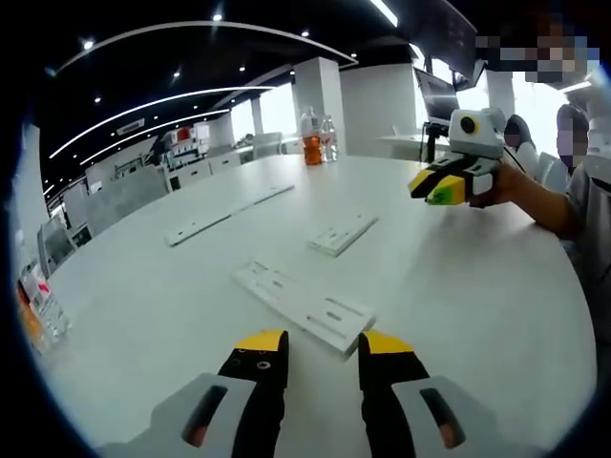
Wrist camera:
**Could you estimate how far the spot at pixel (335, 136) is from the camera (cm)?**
66.7

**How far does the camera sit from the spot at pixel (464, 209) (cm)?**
27.7

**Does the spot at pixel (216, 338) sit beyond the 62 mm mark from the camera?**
Yep

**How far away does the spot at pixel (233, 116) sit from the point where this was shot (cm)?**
570.3

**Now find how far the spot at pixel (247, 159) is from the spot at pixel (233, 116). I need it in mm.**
4964

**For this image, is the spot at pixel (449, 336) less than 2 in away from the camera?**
Nope

